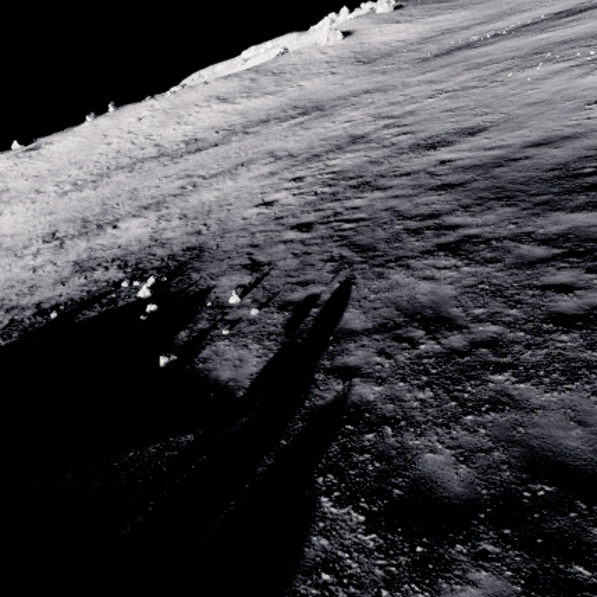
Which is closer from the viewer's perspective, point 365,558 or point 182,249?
point 365,558

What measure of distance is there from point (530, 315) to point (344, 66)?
189 feet

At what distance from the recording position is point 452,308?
8165mm

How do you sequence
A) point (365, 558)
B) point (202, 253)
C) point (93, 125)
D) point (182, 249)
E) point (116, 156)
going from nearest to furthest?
point (365, 558)
point (202, 253)
point (182, 249)
point (116, 156)
point (93, 125)

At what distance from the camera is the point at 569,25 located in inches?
1279

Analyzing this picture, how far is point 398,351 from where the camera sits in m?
7.58

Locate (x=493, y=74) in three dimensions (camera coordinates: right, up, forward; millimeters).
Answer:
(12772, 14668, 26924)

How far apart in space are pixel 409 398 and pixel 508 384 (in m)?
1.37

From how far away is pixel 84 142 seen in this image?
204 ft

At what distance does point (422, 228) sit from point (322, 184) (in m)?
9.30

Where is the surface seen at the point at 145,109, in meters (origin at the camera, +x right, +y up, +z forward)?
(-22.07, 27.72, 64.14)

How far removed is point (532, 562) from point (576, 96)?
20.3 meters

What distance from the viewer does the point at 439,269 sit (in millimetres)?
9615

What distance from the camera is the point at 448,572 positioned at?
4.30 metres

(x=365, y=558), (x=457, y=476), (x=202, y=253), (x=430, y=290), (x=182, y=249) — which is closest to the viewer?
(x=365, y=558)

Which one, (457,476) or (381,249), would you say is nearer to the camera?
(457,476)

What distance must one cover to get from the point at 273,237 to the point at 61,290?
1059 cm

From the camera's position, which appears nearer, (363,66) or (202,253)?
(202,253)

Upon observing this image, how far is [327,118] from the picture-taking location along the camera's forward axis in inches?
1308

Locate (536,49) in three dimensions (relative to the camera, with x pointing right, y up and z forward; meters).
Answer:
(17.00, 17.77, 28.96)

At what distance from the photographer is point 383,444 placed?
19.4 feet

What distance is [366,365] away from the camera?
24.8 feet

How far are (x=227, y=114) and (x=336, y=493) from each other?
53043 mm
